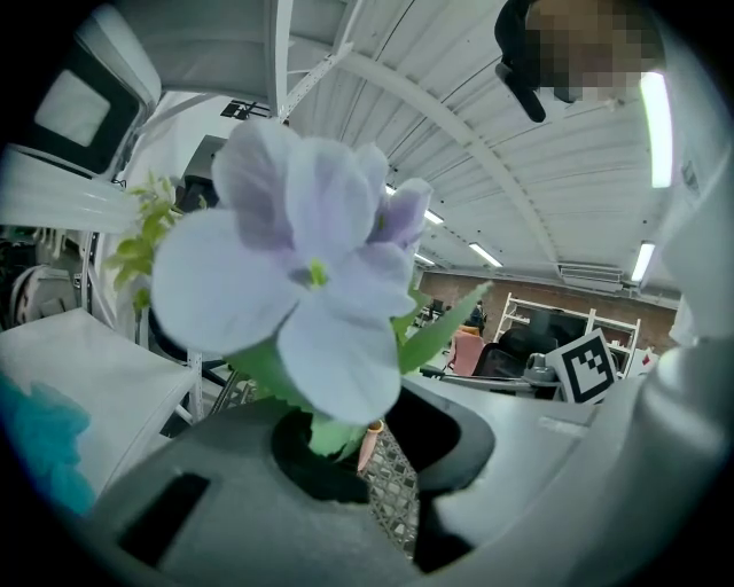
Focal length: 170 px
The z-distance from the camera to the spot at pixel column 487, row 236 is 307.9 centimetres.
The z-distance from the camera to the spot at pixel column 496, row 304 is 398.1 centimetres.
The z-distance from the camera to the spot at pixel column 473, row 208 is 247.6 centimetres.
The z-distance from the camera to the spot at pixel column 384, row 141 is 183.4 centimetres.
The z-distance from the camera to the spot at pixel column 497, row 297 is 401.5 centimetres.
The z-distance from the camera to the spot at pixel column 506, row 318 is 366.3 centimetres.
